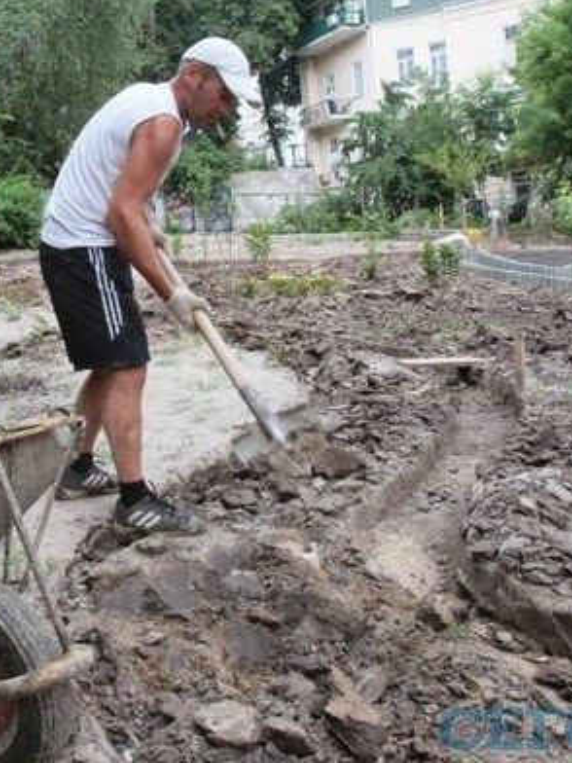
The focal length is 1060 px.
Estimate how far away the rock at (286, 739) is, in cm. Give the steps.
Edges: (263, 729), (315, 749)
Real size ≈ 13.5 cm
Size in the image = sqrt((315 - 263)^2 + (749 - 729)^2) = 56 px
Distance = focal length * real size / size in the image = 1060 * 13.5 / 56 = 255.5 cm
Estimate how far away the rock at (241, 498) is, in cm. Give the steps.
Edges: (219, 498), (257, 497)
Real size ≈ 14.2 cm
Size in the image = sqrt((257 - 219)^2 + (498 - 497)^2) = 38 px
Distance = focal length * real size / size in the image = 1060 * 14.2 / 38 = 396.1 cm
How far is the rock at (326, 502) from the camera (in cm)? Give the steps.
Edges: (308, 503), (350, 503)
Real size ≈ 15.9 cm
Size in the image = 350 - 308 = 42 px
Distance = focal length * real size / size in the image = 1060 * 15.9 / 42 = 401.3 cm
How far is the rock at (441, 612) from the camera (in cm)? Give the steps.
Edges: (419, 609), (470, 609)
Real size ≈ 16.1 cm
Size in the image = 470 - 419 = 51 px
Distance = focal length * real size / size in the image = 1060 * 16.1 / 51 = 334.6 cm
